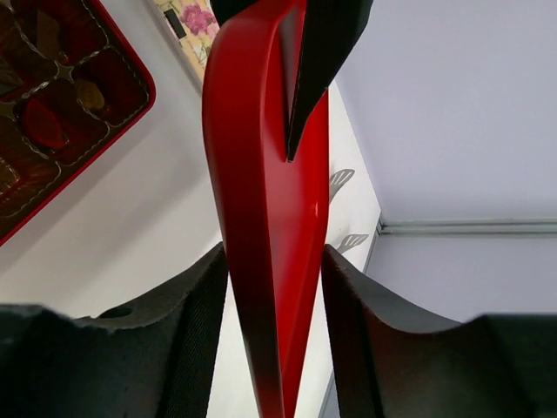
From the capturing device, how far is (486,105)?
1.978 ft

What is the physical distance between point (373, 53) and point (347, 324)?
24.62 inches

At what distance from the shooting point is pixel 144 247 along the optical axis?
29.7 cm

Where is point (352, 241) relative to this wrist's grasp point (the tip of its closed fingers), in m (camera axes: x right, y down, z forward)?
(0.145, 0.046, 0.515)

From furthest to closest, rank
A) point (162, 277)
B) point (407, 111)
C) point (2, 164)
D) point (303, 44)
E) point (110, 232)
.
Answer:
point (407, 111)
point (162, 277)
point (110, 232)
point (2, 164)
point (303, 44)

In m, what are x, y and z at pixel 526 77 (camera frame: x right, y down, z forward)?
(0.402, -0.213, 0.550)

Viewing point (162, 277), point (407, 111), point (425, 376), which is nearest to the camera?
point (425, 376)

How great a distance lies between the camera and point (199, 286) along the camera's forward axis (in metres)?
0.098

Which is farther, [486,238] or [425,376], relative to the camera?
[486,238]

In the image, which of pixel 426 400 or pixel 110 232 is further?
pixel 110 232

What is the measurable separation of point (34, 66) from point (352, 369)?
24.5 centimetres

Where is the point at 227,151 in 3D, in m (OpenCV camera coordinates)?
(-0.013, -0.014, 0.084)

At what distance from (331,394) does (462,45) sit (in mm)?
621

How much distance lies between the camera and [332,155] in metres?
0.622

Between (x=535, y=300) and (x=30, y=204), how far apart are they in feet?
2.545

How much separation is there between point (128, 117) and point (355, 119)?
56.4cm

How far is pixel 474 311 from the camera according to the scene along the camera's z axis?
66.2 cm

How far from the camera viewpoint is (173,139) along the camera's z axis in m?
0.330

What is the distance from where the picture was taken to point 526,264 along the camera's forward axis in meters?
0.685

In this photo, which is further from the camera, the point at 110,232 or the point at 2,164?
the point at 110,232

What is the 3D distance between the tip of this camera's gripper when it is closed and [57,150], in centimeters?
17.1

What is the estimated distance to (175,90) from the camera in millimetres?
333

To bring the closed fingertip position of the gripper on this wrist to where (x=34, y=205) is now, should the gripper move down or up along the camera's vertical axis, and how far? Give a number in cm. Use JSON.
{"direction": "up", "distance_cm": 1.9}

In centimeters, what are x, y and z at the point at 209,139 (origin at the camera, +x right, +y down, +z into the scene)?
(-1.7, -1.7, 8.4)

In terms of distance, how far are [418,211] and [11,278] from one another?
2.640 feet

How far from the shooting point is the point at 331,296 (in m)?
0.124

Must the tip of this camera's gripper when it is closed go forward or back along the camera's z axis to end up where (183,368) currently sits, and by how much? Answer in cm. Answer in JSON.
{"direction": "back", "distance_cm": 6.8}
